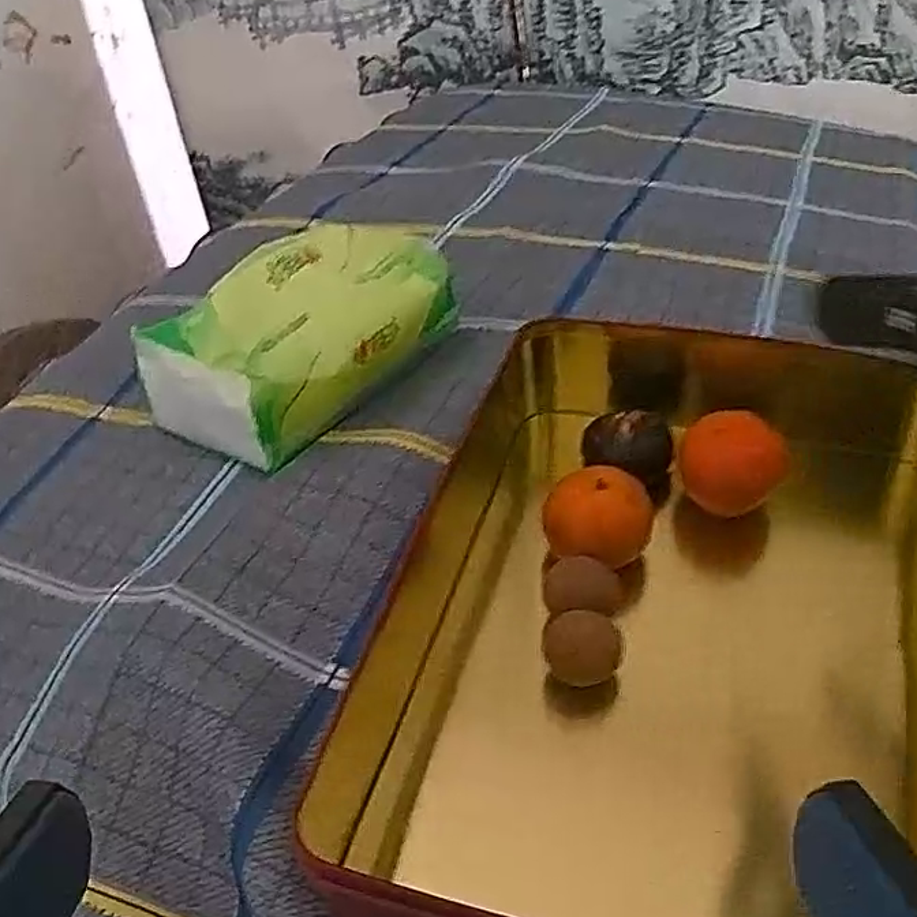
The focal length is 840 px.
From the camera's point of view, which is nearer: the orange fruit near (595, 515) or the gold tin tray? the gold tin tray
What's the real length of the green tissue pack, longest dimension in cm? 15.5 cm
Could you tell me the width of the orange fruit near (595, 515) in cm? 3.8 cm
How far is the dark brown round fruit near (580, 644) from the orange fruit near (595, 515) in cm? 5.0 cm
